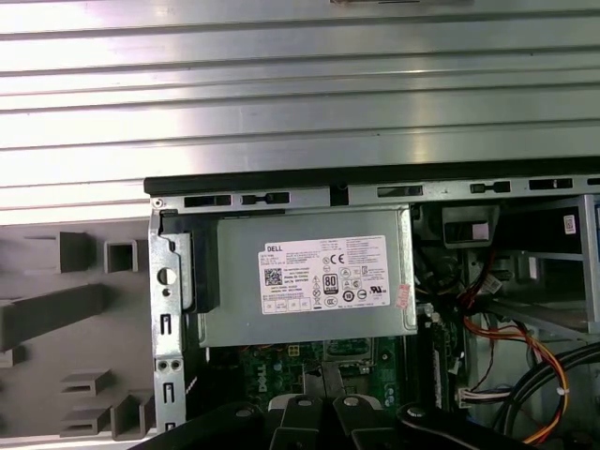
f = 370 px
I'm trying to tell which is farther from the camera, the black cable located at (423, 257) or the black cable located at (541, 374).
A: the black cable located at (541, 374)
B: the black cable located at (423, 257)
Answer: B
